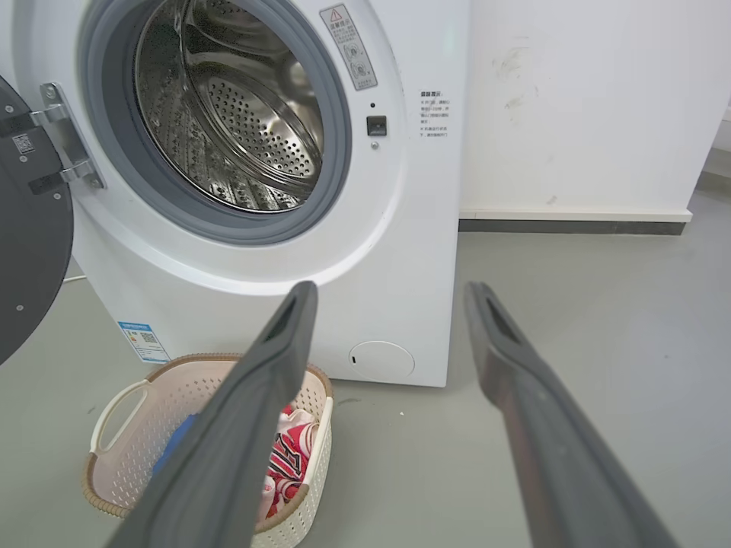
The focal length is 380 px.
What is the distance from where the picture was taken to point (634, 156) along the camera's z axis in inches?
36.52

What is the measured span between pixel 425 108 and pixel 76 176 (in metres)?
0.475

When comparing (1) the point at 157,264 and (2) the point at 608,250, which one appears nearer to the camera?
(1) the point at 157,264

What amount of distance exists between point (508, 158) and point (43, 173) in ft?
3.119

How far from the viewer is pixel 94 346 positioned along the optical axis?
0.887m

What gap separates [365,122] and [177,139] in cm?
51.5

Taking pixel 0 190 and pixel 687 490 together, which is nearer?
pixel 0 190

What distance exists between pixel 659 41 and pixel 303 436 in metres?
1.091

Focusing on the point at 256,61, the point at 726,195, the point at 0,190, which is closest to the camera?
the point at 0,190

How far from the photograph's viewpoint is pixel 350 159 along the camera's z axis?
1.513 ft

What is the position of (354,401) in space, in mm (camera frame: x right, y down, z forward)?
(-21, 237, 702)

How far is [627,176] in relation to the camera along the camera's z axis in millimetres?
958

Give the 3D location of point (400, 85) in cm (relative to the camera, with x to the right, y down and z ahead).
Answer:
(3.6, -19.7, 38.8)

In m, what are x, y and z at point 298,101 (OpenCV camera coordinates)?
(-0.142, -0.367, 0.799)

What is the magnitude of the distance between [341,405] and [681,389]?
2.044 feet

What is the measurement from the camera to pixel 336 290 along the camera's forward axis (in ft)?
1.859

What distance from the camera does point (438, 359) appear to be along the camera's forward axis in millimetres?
626

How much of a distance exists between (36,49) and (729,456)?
112.4 cm

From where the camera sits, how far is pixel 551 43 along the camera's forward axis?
816 mm

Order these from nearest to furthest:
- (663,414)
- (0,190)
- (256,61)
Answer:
(0,190) < (663,414) < (256,61)

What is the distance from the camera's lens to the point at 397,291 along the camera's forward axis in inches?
21.56

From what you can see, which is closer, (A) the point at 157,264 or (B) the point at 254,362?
(B) the point at 254,362

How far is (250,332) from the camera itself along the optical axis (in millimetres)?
658
